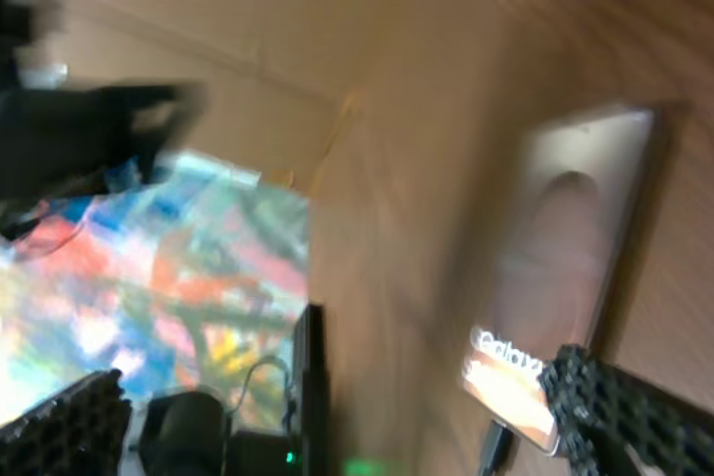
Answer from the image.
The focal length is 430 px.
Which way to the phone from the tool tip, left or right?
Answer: right
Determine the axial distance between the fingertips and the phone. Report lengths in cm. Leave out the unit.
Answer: 13.8
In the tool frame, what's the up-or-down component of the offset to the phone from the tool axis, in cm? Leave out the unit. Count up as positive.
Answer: +2.1
